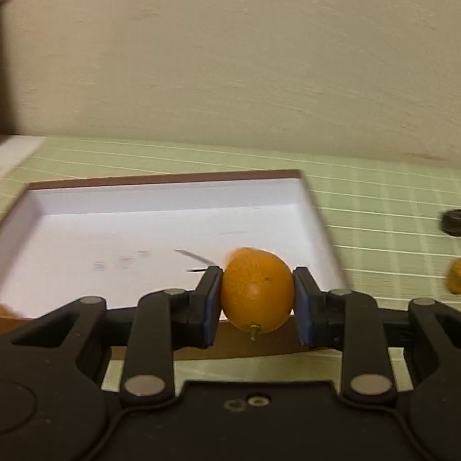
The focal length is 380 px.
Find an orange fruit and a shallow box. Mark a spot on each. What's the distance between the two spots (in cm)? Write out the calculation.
Orange fruit: at (258, 285), depth ≈ 12.9 cm
Shallow box: at (126, 238), depth ≈ 37.3 cm
Gap in the image plane ≈ 13.8 cm
Depth gap = 37.3 − 12.9 = 24.4 cm
Distance = √(gap in the image plane² + depth gap²) = √(13.8² + 24.4²) = 28.0 cm
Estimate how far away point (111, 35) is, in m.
0.54
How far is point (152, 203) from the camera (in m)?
0.41
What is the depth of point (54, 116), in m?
0.62
